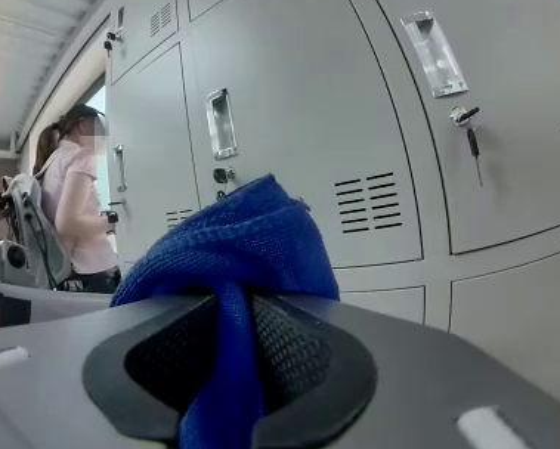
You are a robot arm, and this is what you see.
Please compare pixel x=111, y=115 and pixel x=356, y=265 and say which is nearer to the camera. Tell me briefly. Answer: Pixel x=356, y=265, by the look of it.
Please compare pixel x=161, y=27 and the cloth @ x=231, y=244 and say which is nearer to the camera. Tell me briefly. Answer: The cloth @ x=231, y=244, by the look of it.
Please compare pixel x=421, y=312 and pixel x=117, y=146 and say which is nearer to the camera. Tell me briefly. Answer: Pixel x=421, y=312, by the look of it.
Estimate depth: pixel x=389, y=19. Use m. Roughly is fine. Tell me briefly. Answer: Roughly 0.19 m from the viewpoint.
Is it more than 0.11 m from the camera to pixel x=427, y=81? Answer: Yes
what is distance between the cloth @ x=231, y=244 and pixel x=117, y=146
Use m. Roughly is fine. Tell me briefly. Answer: ~0.49 m
Could you tell me how far apart pixel x=111, y=115 and pixel x=421, y=312 really are (m)? Roughly is fine. Tell me briefly. Answer: Just about 0.69 m.
